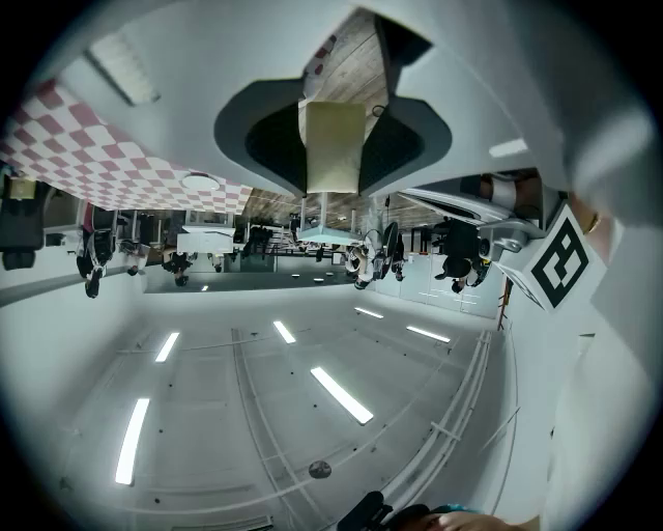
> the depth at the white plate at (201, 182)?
about 47 cm
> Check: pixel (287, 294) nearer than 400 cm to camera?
no
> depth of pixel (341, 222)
about 425 cm
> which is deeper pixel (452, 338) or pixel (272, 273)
pixel (272, 273)
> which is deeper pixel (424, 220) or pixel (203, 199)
pixel (424, 220)
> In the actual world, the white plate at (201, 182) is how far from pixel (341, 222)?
about 401 cm
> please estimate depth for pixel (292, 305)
about 541 cm
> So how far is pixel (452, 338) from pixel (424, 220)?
about 369 cm
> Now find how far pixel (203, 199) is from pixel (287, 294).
about 485 cm
